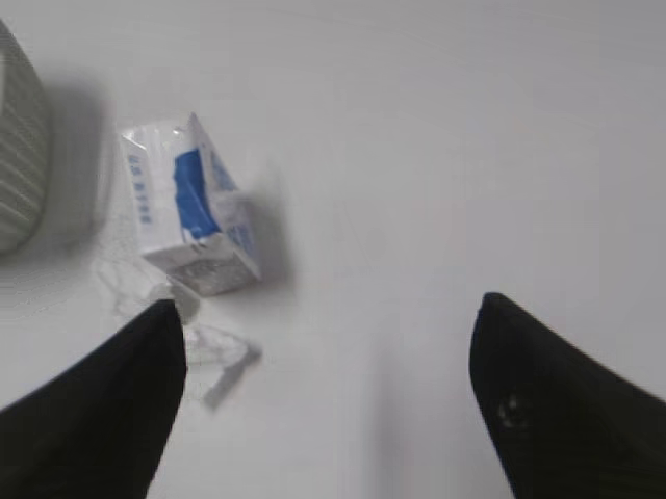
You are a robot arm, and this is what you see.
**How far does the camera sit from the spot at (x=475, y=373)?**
4.7 in.

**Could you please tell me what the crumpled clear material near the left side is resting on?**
It is resting on a pale, plain surface.

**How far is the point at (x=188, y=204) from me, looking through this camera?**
8.7 in.

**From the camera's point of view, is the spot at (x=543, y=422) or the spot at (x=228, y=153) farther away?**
The spot at (x=228, y=153).

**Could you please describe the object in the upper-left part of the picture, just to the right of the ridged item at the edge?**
It is a small white carton-like package with blue markings.

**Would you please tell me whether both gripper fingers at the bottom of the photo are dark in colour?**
Yes, both gripper fingers are dark.

